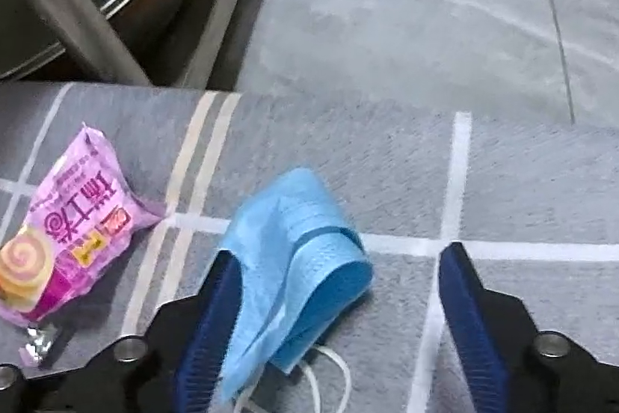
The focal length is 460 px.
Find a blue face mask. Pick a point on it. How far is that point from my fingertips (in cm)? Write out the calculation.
Where the fingertips would meet: pixel (347, 272), depth ≈ 12.9 cm
Blue face mask: pixel (305, 266), depth ≈ 14.8 cm
Ahead = object depth − fingertip depth = 14.8 − 12.9 = 1.9 cm
Right of the fingertips ≈ -1.4 cm
Down from the fingertips ≈ 0.3 cm
Total distance = √(ahead² + right² + down²) = √(1.9² + (-1.4)² + 0.3²) = 2.4 cm
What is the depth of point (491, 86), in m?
0.491
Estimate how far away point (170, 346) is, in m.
0.077
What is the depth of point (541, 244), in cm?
17.3
